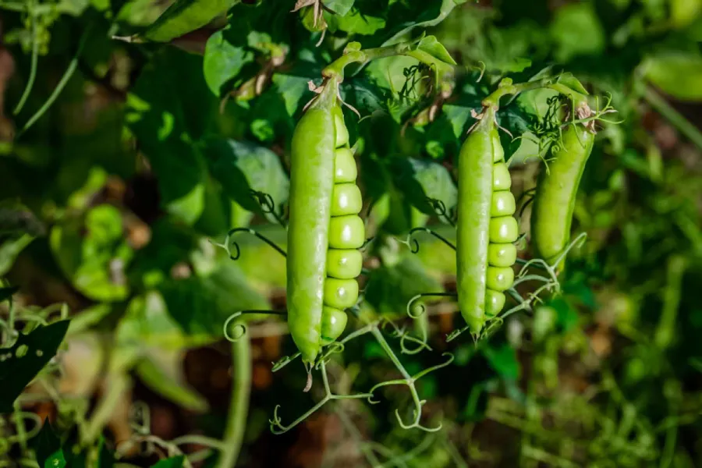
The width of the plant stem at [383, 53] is 0.3 cm.
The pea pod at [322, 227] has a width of 2.1 cm.
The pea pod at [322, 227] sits 30.2 cm from the camera.
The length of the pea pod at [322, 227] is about 7.9 cm.
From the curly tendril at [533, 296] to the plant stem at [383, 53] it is 9.0 cm.
